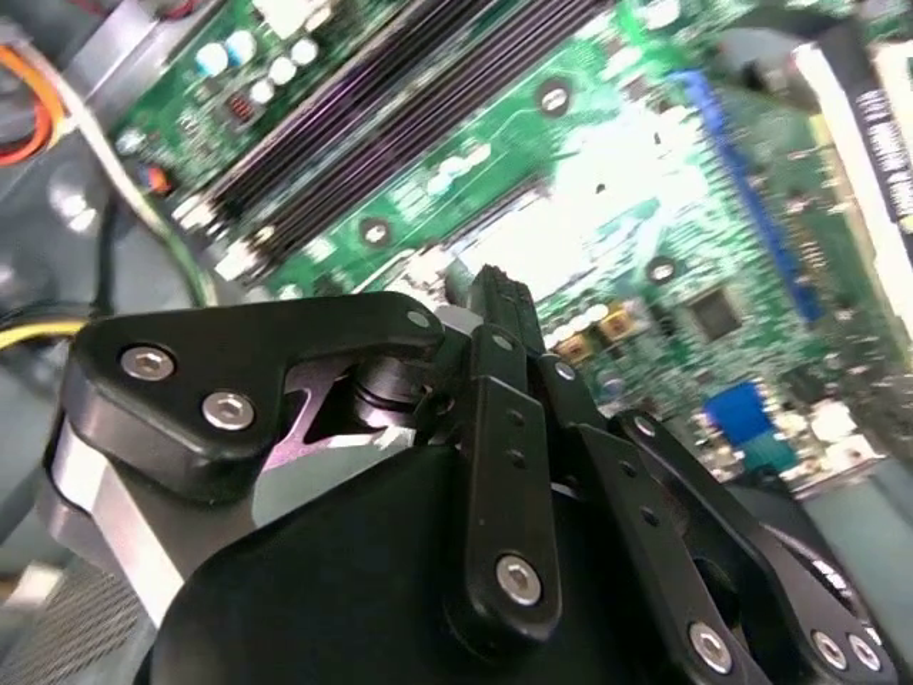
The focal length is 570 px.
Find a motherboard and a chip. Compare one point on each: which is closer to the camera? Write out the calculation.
Motherboard: pixel (682, 167), depth ~ 19.0 cm
Chip: pixel (718, 320), depth ~ 22.0 cm
Depths: 19.0 < 22.0
Answer: motherboard
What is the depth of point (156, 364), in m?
0.074
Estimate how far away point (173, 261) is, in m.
0.206
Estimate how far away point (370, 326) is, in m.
0.105
